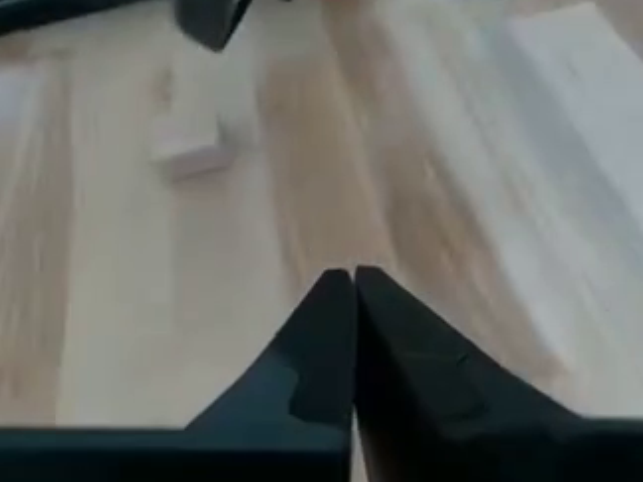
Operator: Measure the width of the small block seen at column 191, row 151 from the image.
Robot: 3.7 centimeters
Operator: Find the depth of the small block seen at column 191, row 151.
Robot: 29.2 centimeters
